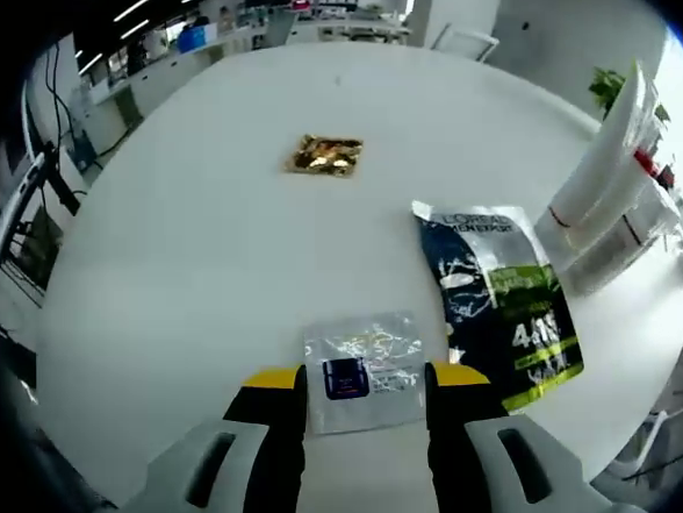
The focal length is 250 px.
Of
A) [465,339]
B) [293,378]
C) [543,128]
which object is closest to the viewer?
[293,378]

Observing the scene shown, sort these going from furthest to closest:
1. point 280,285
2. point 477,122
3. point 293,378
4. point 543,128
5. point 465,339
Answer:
point 543,128, point 477,122, point 280,285, point 465,339, point 293,378

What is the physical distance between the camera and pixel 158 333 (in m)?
0.130

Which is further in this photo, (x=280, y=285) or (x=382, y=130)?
(x=382, y=130)

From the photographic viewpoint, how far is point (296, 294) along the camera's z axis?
0.483 feet

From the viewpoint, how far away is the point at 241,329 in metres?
0.135

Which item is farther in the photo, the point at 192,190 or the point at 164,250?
the point at 192,190

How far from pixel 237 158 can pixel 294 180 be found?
8.0 centimetres

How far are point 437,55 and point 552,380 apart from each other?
37.51 inches

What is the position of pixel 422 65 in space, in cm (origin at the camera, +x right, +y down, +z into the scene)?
(19.4, -48.6, 45.9)

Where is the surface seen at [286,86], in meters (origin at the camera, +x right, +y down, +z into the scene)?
(-0.099, -0.290, 0.341)

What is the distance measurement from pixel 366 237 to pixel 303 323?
2.83 inches

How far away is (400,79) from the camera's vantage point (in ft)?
1.205

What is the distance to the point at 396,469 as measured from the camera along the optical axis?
91 millimetres

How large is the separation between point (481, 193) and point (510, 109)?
13.99 inches

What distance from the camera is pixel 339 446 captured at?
0.329 feet

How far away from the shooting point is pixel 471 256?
6.11 inches

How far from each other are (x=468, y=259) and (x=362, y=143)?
0.513ft

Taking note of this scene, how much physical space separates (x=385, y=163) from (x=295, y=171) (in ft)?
0.269

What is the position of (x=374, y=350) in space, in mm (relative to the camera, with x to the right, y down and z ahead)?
(18, 52, 129)

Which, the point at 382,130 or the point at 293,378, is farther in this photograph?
the point at 382,130

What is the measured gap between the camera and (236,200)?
19.2 centimetres

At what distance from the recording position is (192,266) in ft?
0.518
